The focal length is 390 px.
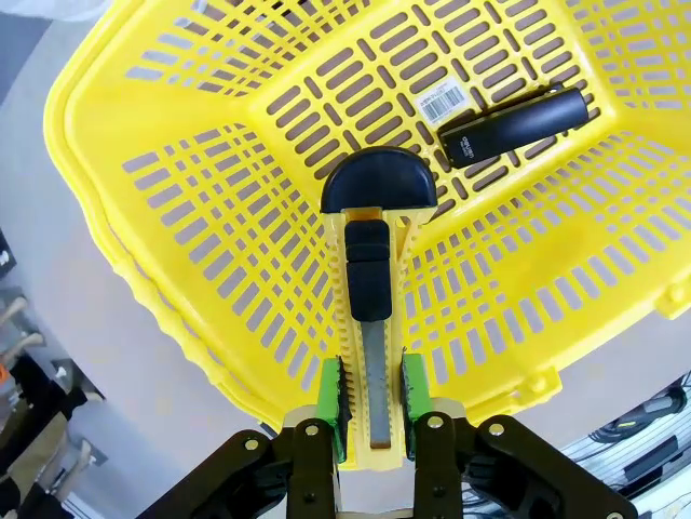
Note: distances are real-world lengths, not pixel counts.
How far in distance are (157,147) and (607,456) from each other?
3.072ft

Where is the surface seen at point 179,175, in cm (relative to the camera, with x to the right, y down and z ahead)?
(-10.1, -6.0, 20.9)

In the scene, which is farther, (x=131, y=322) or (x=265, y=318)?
(x=131, y=322)

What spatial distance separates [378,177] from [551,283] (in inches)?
5.62

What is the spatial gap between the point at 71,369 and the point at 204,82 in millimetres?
2123

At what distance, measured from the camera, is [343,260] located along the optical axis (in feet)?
0.423

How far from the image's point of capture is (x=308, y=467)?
0.328 feet

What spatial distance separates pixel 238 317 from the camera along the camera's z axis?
20.5 cm

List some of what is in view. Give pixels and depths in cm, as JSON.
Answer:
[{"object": "box-cutter knife", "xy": [373, 293], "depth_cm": 13.0}, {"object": "barcode sticker", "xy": [445, 100], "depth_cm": 28.7}]

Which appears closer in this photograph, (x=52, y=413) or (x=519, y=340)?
(x=519, y=340)

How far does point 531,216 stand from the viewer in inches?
10.52

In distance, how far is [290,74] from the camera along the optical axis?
0.290 m

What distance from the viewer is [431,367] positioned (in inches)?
8.89

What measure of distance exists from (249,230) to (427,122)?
168 mm

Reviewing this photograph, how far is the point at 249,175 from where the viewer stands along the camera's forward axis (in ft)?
0.882

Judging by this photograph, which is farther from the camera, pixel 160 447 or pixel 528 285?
pixel 160 447

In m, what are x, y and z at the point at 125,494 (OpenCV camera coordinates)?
(-1.624, 1.548, 2.168)

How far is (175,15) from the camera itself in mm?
137
